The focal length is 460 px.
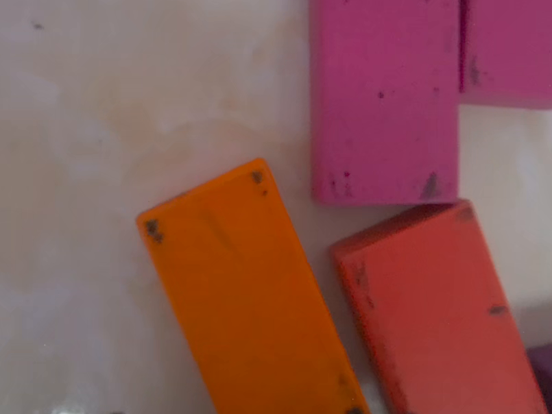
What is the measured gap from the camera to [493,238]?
113 millimetres

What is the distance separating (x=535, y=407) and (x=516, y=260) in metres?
0.03

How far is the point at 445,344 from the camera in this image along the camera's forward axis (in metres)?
0.10

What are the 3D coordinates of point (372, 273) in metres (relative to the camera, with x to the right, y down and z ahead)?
(0.020, 0.013, 0.097)

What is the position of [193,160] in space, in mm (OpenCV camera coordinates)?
(-19, -10, 105)

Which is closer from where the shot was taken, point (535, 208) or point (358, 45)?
point (358, 45)

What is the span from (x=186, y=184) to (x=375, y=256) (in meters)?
0.04

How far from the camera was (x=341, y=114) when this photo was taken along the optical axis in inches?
3.64

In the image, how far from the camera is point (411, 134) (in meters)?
0.09

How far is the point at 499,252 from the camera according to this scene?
11.3 cm

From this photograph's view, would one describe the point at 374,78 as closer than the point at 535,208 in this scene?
Yes

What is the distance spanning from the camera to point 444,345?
0.327 feet

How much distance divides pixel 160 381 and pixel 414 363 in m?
0.06

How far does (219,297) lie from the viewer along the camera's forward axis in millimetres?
95

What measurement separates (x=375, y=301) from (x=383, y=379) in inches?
0.65

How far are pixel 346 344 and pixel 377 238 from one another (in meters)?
0.03

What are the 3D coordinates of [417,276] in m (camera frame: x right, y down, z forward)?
(0.029, 0.013, 0.097)

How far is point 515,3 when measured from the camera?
93 mm

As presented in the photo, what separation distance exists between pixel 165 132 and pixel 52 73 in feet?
0.09

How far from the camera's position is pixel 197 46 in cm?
10.3
